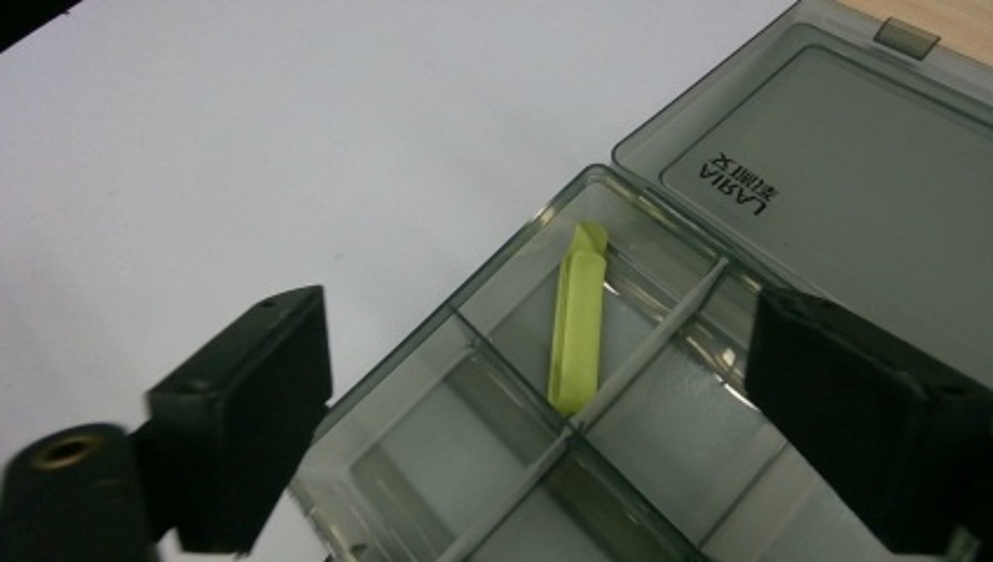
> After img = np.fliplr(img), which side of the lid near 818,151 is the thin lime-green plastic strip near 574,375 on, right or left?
Right
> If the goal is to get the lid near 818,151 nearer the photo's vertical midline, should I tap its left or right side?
Right
